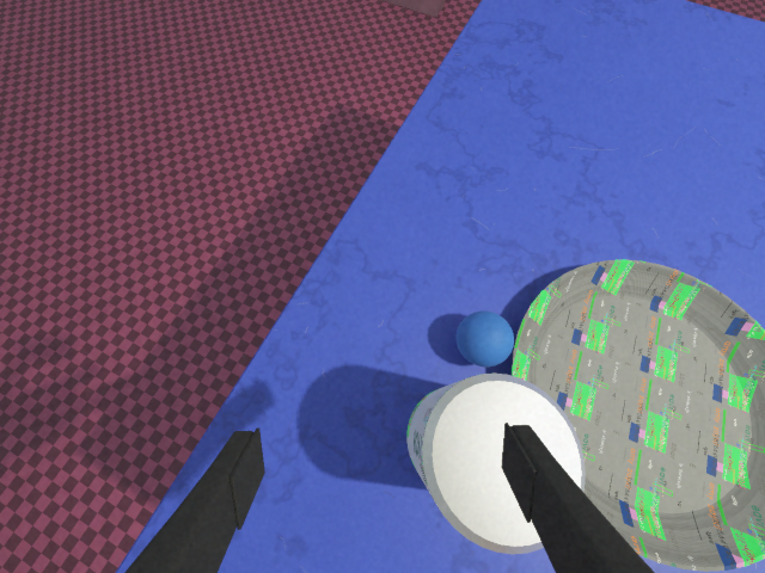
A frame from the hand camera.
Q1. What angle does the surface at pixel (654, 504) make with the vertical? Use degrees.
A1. 90

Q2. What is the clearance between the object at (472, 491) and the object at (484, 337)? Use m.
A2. 0.017

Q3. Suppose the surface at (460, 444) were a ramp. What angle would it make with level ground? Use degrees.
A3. 0

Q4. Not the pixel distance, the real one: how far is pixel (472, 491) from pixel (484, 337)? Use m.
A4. 0.112

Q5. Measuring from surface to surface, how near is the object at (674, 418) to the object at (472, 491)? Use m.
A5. 0.008

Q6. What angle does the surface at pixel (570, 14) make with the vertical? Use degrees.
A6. 90

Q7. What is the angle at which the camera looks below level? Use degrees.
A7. 69

